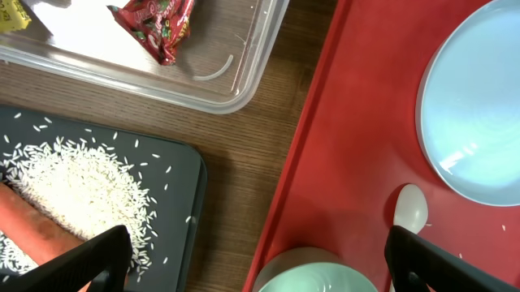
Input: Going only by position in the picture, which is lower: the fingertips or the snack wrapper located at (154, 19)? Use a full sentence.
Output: The fingertips are lower in the picture.
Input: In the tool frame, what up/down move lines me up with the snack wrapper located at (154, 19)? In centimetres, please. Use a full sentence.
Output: The TCP, moving up or down in the gripper's own frame to center on the snack wrapper located at (154, 19), needs to go 7.1cm up.
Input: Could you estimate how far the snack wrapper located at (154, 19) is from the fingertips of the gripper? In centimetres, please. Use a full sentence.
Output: Measured at the fingertips, my distance to the snack wrapper located at (154, 19) is 17.1cm.
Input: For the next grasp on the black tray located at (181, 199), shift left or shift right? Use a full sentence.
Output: Aligning the TCP with the black tray located at (181, 199) requires a shift to the left.
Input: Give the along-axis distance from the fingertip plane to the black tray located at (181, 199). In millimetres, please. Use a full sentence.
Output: Looking down the gripper's axis, the fingertips are behind the black tray located at (181, 199) by 119mm.
